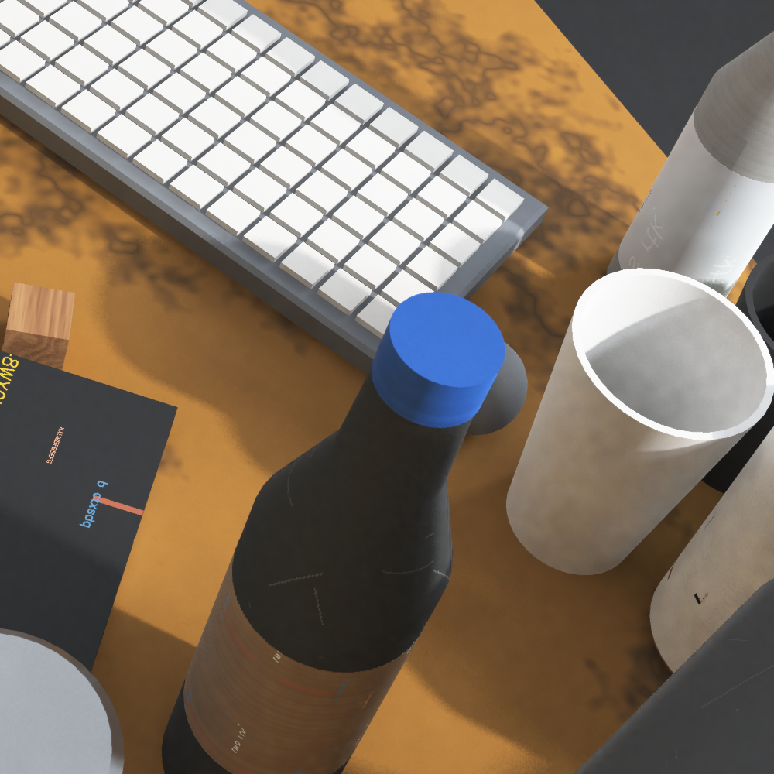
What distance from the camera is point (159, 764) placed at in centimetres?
63.2

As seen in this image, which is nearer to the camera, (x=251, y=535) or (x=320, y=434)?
(x=251, y=535)

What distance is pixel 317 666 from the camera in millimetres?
536

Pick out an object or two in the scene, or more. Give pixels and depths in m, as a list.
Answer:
- cup (615, 453): 0.657 m
- bottle (339, 561): 0.509 m

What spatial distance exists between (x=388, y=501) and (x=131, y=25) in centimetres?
39.1

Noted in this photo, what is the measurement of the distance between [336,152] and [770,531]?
275mm

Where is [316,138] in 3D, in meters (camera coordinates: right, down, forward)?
(-0.030, -0.106, 0.810)

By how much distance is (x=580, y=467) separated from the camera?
674 mm

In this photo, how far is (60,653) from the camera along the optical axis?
524mm

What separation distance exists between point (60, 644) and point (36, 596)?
20mm

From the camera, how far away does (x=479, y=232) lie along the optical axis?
802mm

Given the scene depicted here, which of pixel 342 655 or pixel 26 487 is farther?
pixel 26 487

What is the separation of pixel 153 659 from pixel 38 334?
130 millimetres

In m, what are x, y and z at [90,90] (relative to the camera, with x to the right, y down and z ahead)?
(-0.125, -0.124, 0.794)

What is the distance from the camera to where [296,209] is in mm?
781

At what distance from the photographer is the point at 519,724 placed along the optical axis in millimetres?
680

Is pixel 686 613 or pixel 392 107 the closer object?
pixel 686 613

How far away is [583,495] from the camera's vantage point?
684 millimetres
